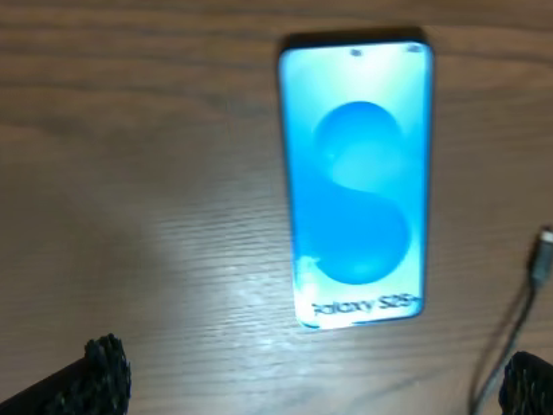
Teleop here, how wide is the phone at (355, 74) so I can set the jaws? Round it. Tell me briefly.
The span of the phone at (355, 74) from edge to edge is 7 cm.
